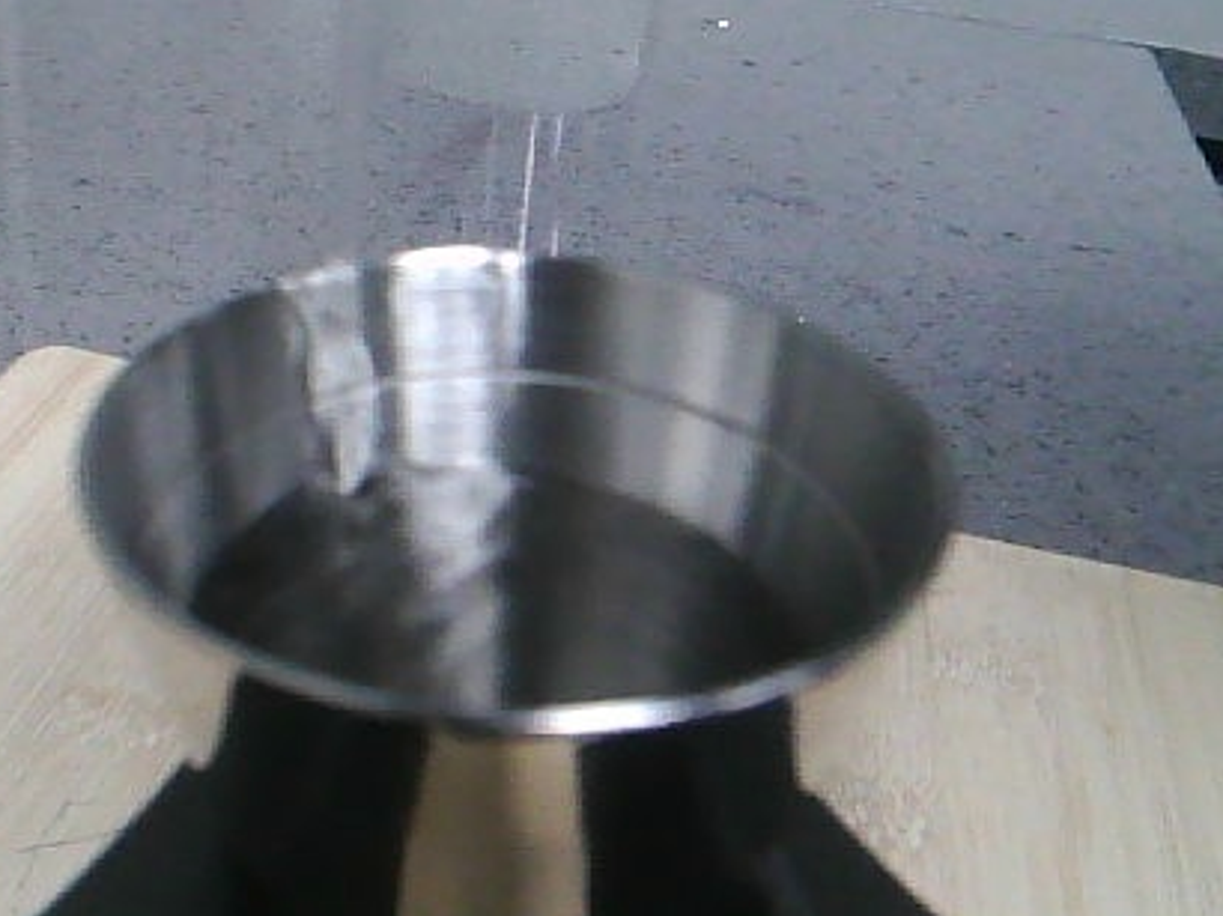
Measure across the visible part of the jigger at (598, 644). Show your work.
Actual span ≈ 4.2 cm
Opposite edges: (228, 788), (951, 508)
Apparent span = √((951 − 228)² + (788 − 508)²) = 775 px
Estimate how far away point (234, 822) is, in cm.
8.6
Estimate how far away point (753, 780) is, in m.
0.079
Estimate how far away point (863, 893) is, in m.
0.084
